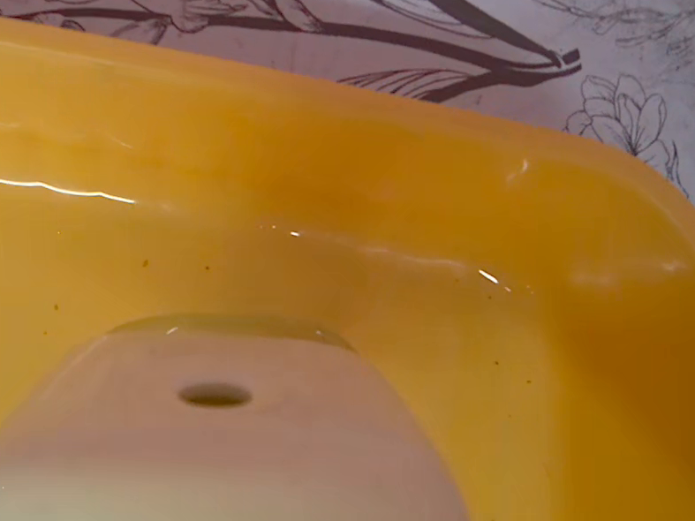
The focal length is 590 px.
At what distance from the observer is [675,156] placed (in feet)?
0.94

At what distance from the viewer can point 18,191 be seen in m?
0.20

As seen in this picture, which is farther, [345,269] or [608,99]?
[608,99]

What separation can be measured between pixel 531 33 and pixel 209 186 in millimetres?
153

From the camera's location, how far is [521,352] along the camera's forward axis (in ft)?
0.80

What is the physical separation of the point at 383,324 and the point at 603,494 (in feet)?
0.28

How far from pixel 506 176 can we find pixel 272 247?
0.269 ft

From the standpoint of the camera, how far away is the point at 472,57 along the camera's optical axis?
266 mm

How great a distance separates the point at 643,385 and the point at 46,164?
0.685 ft

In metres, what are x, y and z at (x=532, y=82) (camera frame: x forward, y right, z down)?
(0.272, 0.072, -0.069)

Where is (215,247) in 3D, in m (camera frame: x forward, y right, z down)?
(0.217, -0.050, -0.005)

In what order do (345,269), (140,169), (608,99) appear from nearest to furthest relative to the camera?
(140,169)
(345,269)
(608,99)

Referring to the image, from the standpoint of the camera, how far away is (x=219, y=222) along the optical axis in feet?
0.71

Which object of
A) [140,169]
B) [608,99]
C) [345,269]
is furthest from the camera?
[608,99]

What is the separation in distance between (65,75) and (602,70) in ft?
0.73

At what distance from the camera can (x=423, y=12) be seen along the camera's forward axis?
10.31 inches

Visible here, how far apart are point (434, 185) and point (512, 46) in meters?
0.10

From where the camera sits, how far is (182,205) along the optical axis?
0.703 feet

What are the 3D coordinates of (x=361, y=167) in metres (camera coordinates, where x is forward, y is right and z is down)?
(0.193, 0.002, -0.027)

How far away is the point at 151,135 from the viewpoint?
0.599ft

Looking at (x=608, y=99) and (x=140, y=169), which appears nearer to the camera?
(x=140, y=169)

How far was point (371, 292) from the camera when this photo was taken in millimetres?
231
